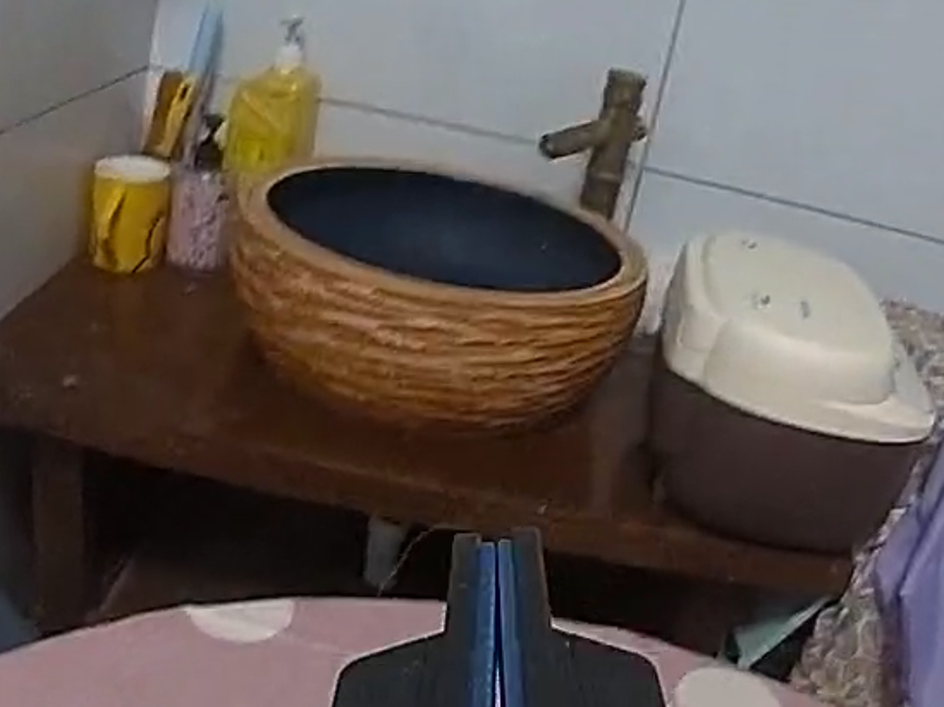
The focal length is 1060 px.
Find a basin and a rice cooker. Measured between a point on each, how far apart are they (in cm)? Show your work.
Basin: at (442, 308), depth ≈ 80.5 cm
Rice cooker: at (778, 396), depth ≈ 75.9 cm
Gap in the image plane ≈ 25.7 cm
Depth gap = 80.5 − 75.9 = 4.6 cm
Total distance = √(gap in the image plane² + depth gap²) = √(25.7² + 4.6²) = 26.1 cm
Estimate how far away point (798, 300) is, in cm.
82.4
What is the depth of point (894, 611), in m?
0.823
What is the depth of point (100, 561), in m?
0.927
